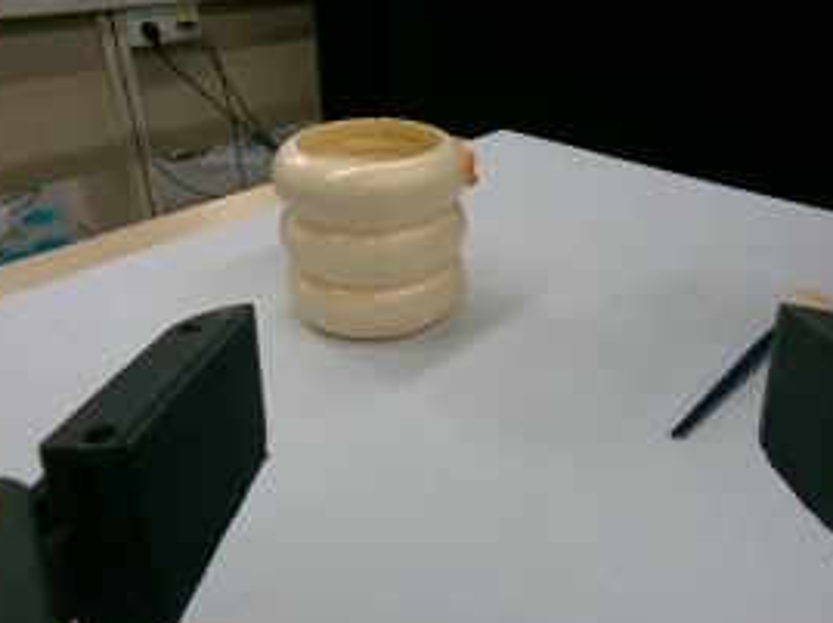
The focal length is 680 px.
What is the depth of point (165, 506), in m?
0.069
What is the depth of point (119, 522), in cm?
6.5
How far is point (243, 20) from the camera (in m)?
1.629
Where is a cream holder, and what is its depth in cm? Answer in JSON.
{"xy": [373, 178], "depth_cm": 32.1}
